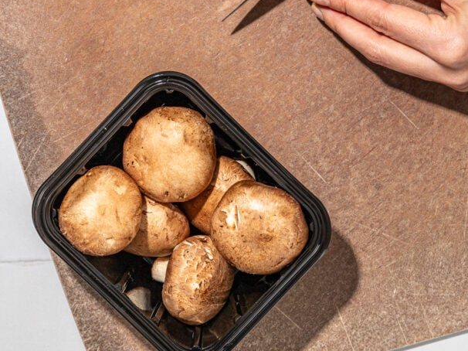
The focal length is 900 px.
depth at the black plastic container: 57.4 centimeters
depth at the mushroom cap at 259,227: 51.2 centimeters
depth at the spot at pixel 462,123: 60.6 centimeters
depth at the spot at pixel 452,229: 60.5 centimeters
